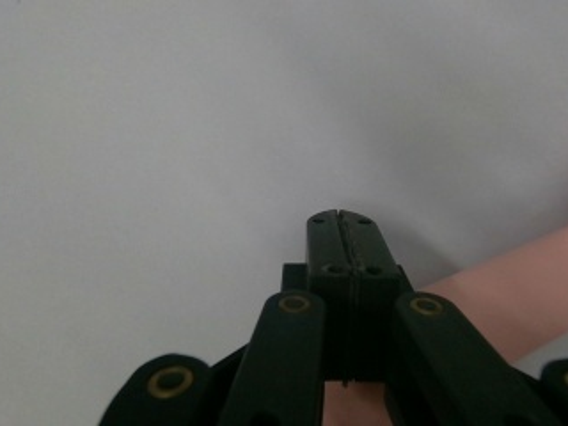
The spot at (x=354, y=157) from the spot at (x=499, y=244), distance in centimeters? 5.1 cm.
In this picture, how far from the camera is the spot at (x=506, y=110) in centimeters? 11.7 cm.
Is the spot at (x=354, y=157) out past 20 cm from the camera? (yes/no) No.
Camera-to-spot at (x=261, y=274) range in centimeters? 12.1 cm.
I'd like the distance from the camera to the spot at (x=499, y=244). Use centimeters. 11.2 cm.
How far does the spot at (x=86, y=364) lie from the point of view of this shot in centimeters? 12.5 cm.
